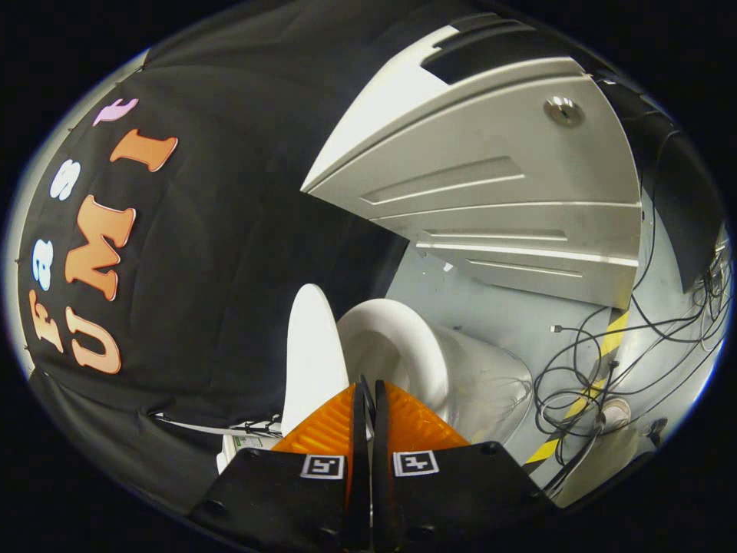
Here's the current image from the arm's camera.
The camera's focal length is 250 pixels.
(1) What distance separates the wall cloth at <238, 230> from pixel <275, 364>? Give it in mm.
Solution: 826 mm
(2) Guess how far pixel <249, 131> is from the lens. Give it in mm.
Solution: 835 mm
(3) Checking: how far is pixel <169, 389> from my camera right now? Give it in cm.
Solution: 86.9 cm
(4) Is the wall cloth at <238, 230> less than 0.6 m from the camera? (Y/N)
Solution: N
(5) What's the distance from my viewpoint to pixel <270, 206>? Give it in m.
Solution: 1.003 m
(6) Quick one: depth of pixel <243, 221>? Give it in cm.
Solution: 95.4 cm
